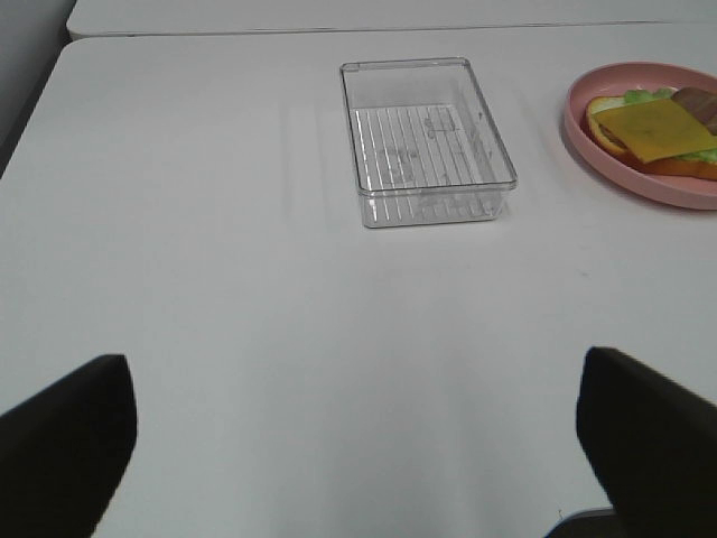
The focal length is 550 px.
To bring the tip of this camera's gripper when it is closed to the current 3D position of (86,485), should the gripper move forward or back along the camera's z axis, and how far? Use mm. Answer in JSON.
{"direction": "back", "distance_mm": 20}

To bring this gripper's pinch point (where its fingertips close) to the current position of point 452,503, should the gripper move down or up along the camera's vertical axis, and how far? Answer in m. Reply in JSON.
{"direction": "down", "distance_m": 0.126}

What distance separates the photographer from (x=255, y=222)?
0.487 meters

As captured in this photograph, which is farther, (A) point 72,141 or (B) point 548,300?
(A) point 72,141

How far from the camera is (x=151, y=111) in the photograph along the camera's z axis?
585mm

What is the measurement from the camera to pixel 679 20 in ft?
2.398

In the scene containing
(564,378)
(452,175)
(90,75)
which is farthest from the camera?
(90,75)

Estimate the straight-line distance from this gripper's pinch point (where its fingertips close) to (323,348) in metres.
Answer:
0.290

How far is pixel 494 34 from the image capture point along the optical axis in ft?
2.296

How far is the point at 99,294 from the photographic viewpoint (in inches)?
17.10

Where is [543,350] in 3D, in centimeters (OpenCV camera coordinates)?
(13.8, 7.8, 41.0)

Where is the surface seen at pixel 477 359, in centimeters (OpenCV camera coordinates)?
(8.8, 8.4, 40.3)

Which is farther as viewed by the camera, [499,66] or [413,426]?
[499,66]

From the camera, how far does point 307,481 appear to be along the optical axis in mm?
345

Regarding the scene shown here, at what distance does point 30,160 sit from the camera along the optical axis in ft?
1.743

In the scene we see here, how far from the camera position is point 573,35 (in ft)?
2.300

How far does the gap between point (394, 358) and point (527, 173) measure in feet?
0.800

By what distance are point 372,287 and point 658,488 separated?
13.81 inches

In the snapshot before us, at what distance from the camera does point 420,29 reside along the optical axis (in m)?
0.705

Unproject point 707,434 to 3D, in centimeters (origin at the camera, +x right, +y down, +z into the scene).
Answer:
(5.2, 2.8, 8.3)

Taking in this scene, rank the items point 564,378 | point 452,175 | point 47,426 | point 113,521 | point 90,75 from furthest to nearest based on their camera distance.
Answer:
point 90,75 → point 452,175 → point 564,378 → point 113,521 → point 47,426

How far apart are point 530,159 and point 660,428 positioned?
0.485 metres

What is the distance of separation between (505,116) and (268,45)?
29.7 cm

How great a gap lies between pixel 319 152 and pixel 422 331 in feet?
0.726

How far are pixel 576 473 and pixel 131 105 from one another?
532mm

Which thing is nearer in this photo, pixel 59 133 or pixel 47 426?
pixel 47 426

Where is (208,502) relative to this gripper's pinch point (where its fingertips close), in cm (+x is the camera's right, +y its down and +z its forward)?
(-8.9, 12.4, 21.6)
